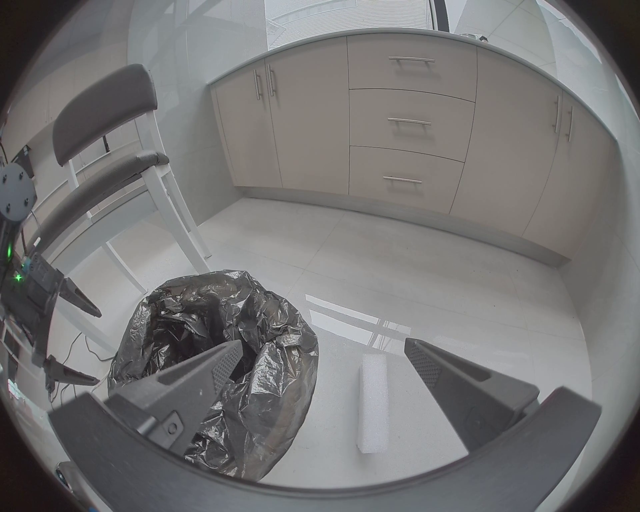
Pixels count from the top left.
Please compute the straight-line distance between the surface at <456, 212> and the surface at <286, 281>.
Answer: 72.3 cm
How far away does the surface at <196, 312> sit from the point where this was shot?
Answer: 20.0 cm
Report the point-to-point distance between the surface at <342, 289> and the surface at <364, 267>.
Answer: 12.2 cm
